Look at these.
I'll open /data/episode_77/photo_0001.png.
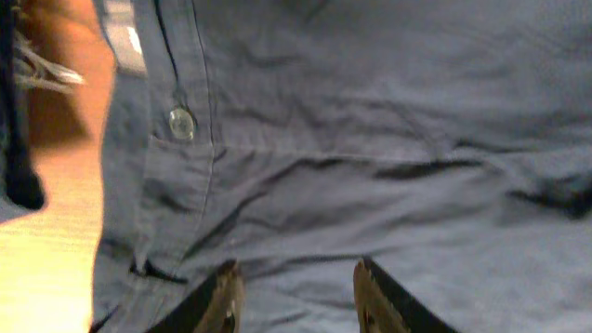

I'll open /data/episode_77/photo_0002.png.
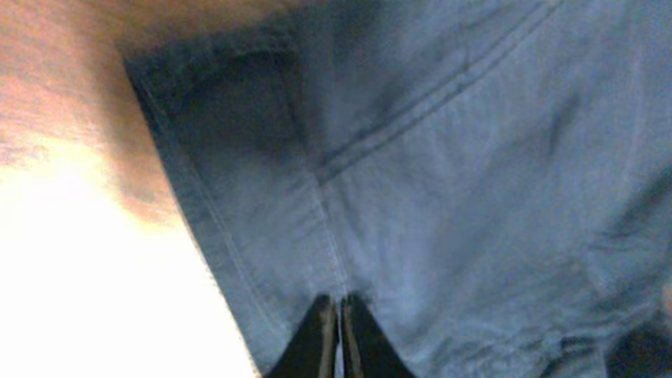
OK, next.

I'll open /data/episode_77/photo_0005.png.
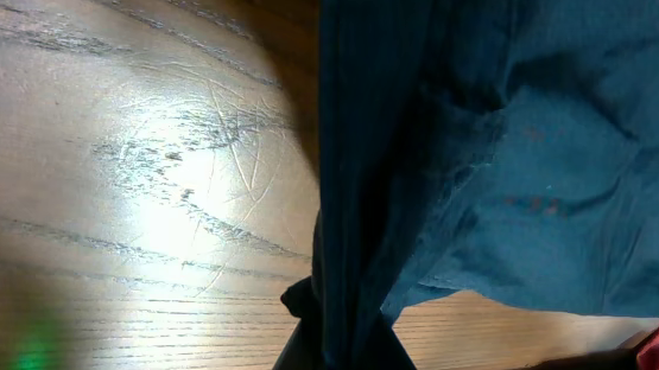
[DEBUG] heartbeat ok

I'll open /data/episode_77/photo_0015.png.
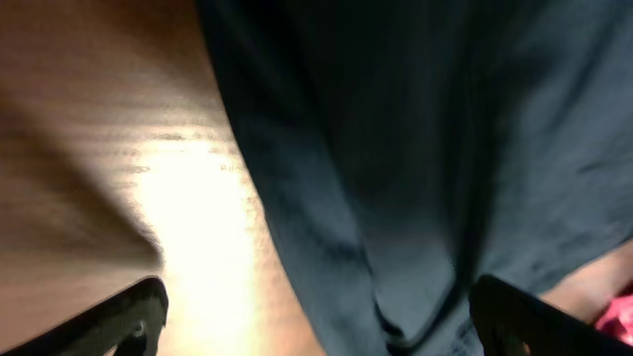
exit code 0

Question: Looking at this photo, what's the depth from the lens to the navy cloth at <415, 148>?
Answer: approx. 11.5 cm

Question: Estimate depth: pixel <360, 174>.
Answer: approx. 11.1 cm

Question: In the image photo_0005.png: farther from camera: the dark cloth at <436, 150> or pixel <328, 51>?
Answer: the dark cloth at <436, 150>

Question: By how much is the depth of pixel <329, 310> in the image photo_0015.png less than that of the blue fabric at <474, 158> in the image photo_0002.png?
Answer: 4.5 cm

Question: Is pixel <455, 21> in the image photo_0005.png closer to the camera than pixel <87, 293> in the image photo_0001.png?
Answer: yes

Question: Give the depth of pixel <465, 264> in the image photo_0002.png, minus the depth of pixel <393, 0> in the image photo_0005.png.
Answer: 10.3 cm

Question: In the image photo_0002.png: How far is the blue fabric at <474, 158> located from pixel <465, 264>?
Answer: approx. 6.9 cm

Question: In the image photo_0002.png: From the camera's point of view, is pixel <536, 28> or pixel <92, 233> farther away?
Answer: pixel <536, 28>

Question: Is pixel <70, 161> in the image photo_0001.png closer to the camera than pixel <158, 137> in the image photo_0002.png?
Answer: no

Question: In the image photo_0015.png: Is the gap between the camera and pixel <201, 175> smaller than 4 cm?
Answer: no

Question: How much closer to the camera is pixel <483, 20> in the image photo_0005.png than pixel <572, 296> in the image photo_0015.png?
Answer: 20.5 cm

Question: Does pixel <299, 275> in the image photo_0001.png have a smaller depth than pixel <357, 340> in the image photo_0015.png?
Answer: no

